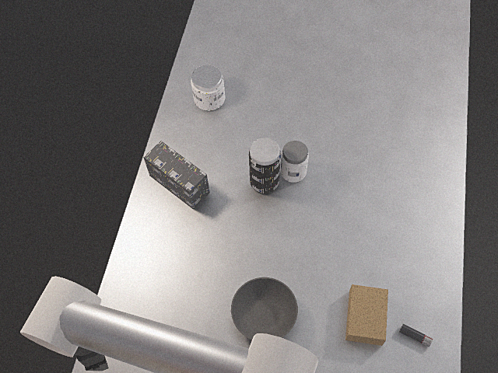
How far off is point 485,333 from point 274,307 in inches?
49.56

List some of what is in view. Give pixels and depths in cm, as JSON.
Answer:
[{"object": "bowl", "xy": [264, 308], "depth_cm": 135.9}, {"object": "box", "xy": [367, 315], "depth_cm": 130.4}]

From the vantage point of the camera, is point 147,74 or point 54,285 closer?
point 54,285

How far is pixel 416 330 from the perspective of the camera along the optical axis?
1.314 meters

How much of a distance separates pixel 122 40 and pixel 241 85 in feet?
5.025

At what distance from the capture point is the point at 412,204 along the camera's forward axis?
148.3cm

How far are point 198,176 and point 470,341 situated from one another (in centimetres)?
139.7

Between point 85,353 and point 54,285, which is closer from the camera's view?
point 54,285

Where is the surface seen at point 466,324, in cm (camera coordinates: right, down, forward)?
(82.9, 52.7, 227.7)

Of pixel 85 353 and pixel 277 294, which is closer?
pixel 85 353

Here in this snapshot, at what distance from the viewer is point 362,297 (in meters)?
1.323

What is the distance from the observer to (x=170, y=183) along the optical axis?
146.0 centimetres

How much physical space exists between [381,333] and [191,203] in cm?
54.0

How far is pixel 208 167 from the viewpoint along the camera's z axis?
154.7 cm

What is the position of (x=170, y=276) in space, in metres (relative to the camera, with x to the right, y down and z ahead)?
(-0.186, 0.211, 1.405)

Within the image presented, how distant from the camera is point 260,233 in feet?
4.769

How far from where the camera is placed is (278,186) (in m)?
1.516

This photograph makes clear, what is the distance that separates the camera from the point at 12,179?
2.627 metres
